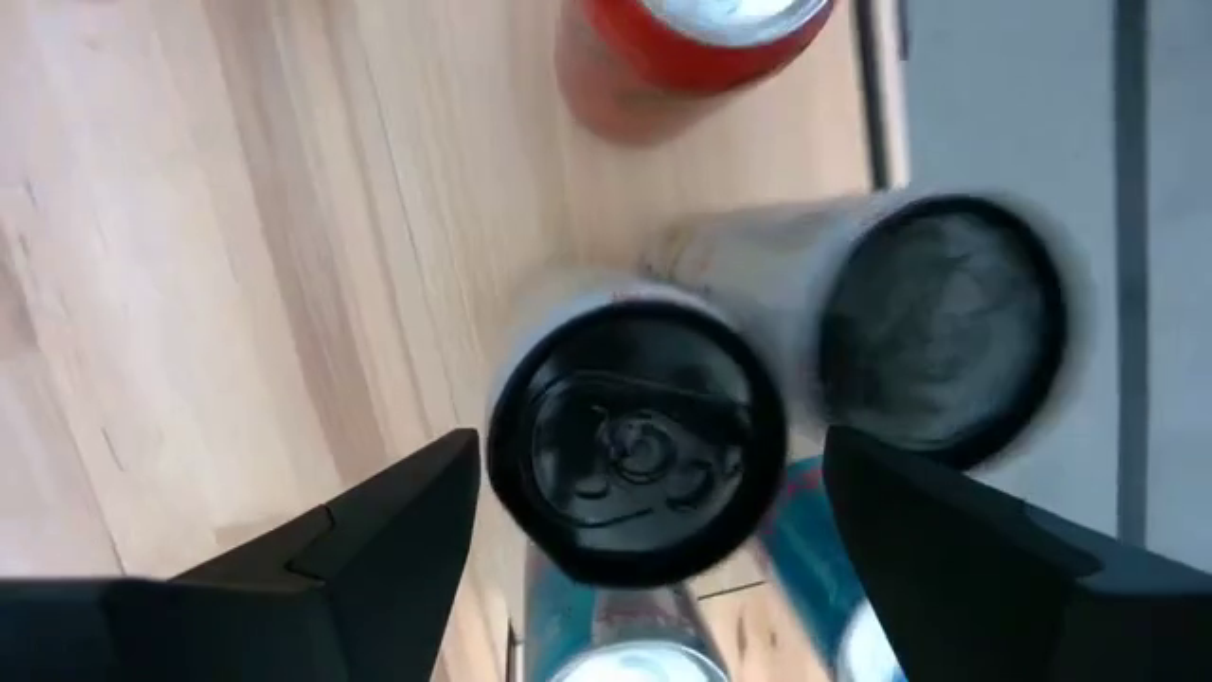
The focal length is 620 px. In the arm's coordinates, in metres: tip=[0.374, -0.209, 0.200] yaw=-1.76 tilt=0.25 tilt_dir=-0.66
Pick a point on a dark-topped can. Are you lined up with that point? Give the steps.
Dark-topped can: at (637, 438)
Going straight down, the gripper lands at: (655, 440)
Error right in the image ≈ -0.003 m
Error up in the image ≈ 0.000 m
Image right, in the arm's axes = (cos(yaw), sin(yaw)) = (cos(-1.76), sin(-1.76)) = (-0.188, -0.982)
Image up, in the arm's axes = (-sin(yaw), cos(yaw)) = (0.982, -0.188)
Move = error right × image right + error up × image up = -0.003 × (-0.188, -0.982) + 0.000 × (0.982, -0.188) = (0.001, 0.003) m
New position = tip + move = (0.374, -0.209) + (0.001, 0.003) = (0.375, -0.206) m
Distance to move = √(0.001² + 0.003²) = 0.003 m
Lined up (within 0.02 m)? 0.003 < 0.02, so yes
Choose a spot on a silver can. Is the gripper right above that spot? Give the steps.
Silver can: at (873, 287)
Going straight down, the gripper lands at: (655, 440)
Error right in the image ≈ 0.041 m
Error up in the image ≈ 0.028 m
Image right, in the arm's axes = (cos(yaw), sin(yaw)) = (cos(-1.76), sin(-1.76)) = (-0.188, -0.982)
Image up, in the arm's axes = (-sin(yaw), cos(yaw)) = (0.982, -0.188)
Move = error right × image right + error up × image up = 0.041 × (-0.188, -0.982) + 0.028 × (0.982, -0.188) = (0.020, -0.046) m
New position = tip + move = (0.374, -0.209) + (0.020, -0.046) = (0.394, -0.255) m
Distance to move = √(0.020² + (-0.046)²) = 0.050 m
Lined up (within 0.02 m)? 0.050 ≥ 0.02, so no
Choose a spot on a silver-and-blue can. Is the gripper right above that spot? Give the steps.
Silver-and-blue can: at (625, 635)
Going straight down, the gripper lands at: (655, 440)
Error right in the image ≈ 0.000 m
Error up in the image ≈ -0.056 m
Image right, in the arm's axes = (cos(yaw), sin(yaw)) = (cos(-1.76), sin(-1.76)) = (-0.188, -0.982)
Image up, in the arm's axes = (-sin(yaw), cos(yaw)) = (0.982, -0.188)
Move = error right × image right + error up × image up = 0.000 × (-0.188, -0.982) + (-0.056) × (0.982, -0.188) = (-0.055, 0.011) m
New position = tip + move = (0.374, -0.209) + (-0.055, 0.011) = (0.319, -0.198) m
Distance to move = √((-0.055)² + 0.011²) = 0.056 m
Lined up (within 0.02 m)? 0.056 ≥ 0.02, so no
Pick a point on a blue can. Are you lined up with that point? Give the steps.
Blue can: at (802, 540)
Going straight down, the gripper lands at: (655, 440)
Error right in the image ≈ 0.057 m
Error up in the image ≈ -0.050 m
Image right, in the arm's axes = (cos(yaw), sin(yaw)) = (cos(-1.76), sin(-1.76)) = (-0.188, -0.982)
Image up, in the arm's axes = (-sin(yaw), cos(yaw)) = (0.982, -0.188)
Move = error right × image right + error up × image up = 0.057 × (-0.188, -0.982) + (-0.050) × (0.982, -0.188) = (-0.060, -0.047) m
New position = tip + move = (0.374, -0.209) + (-0.060, -0.047) = (0.314, -0.256) m
Distance to move = √((-0.060)² + (-0.047)²) = 0.076 m
Lined up (within 0.02 m)? 0.076 ≥ 0.02, so no
